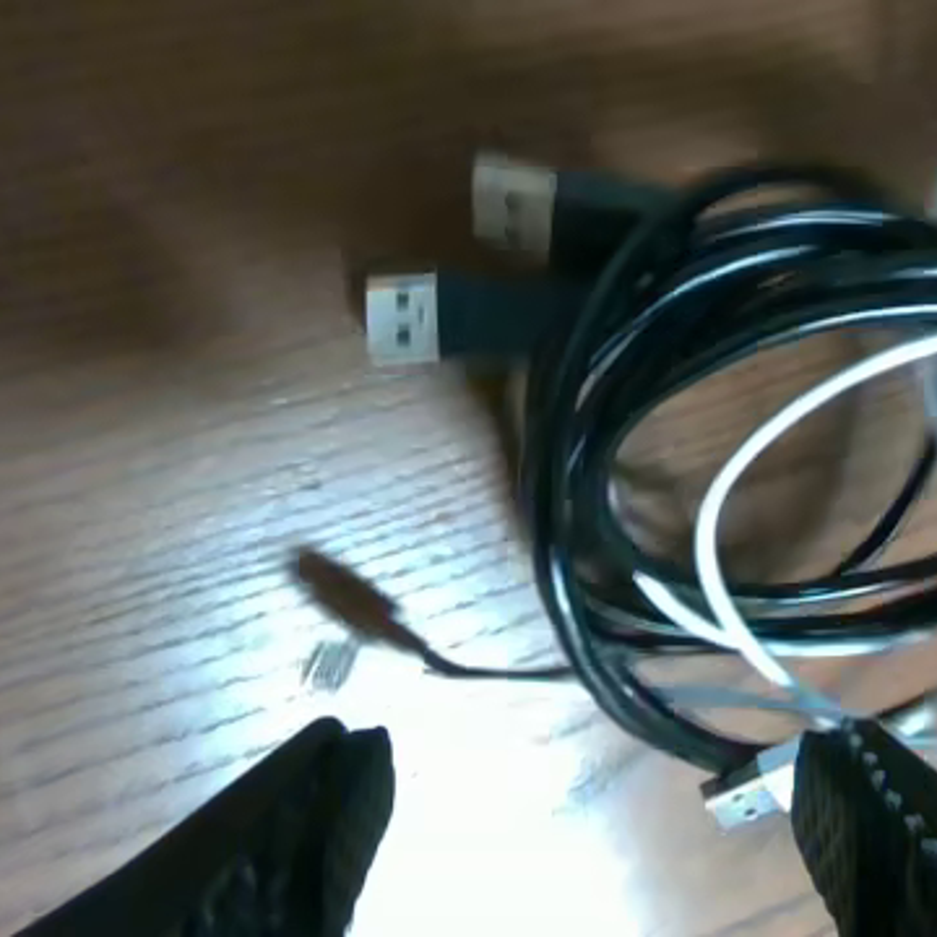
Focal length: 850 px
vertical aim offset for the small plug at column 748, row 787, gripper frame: down: 5.3 centimeters
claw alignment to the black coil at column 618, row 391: right: 0.4 centimeters / up: 2.4 centimeters
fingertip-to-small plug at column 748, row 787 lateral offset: right: 2.9 centimeters
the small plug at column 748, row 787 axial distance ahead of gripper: 4.7 centimeters
